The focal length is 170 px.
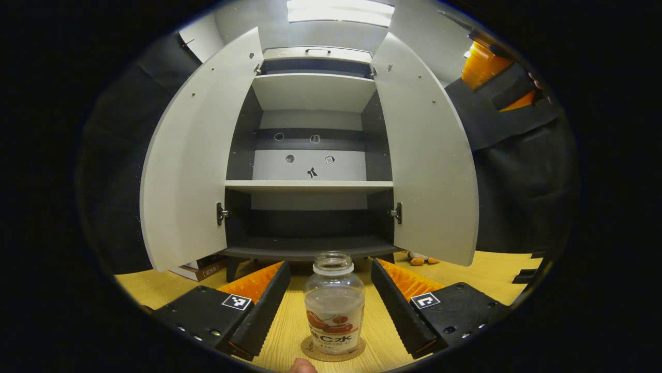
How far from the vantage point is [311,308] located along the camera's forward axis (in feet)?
0.37

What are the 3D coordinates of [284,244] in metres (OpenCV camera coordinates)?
(-0.137, 0.188, 0.456)

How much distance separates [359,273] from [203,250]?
0.45 meters

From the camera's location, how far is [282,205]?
595 millimetres

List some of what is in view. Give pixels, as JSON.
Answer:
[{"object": "cherry label", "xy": [336, 323]}, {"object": "round cork coaster", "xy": [333, 357]}]

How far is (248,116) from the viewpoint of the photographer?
473 mm

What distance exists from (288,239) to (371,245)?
27.8 cm

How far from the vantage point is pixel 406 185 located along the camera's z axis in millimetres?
352

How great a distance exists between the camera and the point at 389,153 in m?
0.45

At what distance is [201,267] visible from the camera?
31.3 cm

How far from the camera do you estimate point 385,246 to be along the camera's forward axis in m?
0.39

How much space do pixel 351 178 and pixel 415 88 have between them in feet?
1.50

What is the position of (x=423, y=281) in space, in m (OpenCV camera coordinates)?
(0.066, 0.074, 0.087)

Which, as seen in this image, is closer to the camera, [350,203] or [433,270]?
[433,270]

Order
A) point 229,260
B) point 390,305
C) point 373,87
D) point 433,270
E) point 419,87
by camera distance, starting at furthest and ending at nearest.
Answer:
point 373,87 → point 433,270 → point 229,260 → point 419,87 → point 390,305

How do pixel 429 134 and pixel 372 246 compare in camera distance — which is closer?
pixel 429 134

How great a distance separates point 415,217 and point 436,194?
0.09 meters

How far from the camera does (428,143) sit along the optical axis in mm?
269
